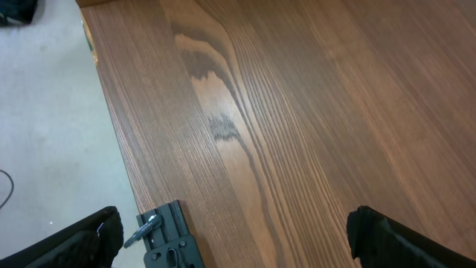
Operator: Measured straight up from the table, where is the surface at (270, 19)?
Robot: 0.0 centimetres
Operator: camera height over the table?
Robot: 38.9 centimetres
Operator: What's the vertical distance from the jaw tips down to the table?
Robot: 28.9 centimetres
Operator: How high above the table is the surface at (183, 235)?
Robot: 1.8 centimetres
